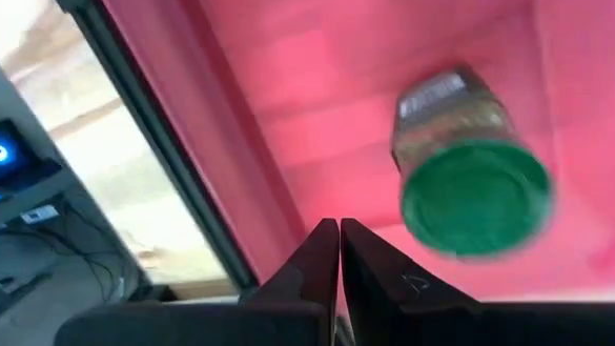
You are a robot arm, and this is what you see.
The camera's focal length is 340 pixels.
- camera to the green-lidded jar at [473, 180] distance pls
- 10.9 centimeters
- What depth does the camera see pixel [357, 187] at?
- 23.6 centimeters
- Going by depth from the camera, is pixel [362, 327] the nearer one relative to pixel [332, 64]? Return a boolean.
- True
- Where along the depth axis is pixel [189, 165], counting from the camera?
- 24.5 centimeters
